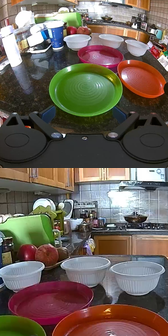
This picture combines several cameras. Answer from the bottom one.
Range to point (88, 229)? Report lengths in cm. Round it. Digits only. 278
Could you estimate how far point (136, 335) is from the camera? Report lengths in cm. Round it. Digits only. 31
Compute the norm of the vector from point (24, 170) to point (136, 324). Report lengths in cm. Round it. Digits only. 129
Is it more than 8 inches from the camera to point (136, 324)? Yes.
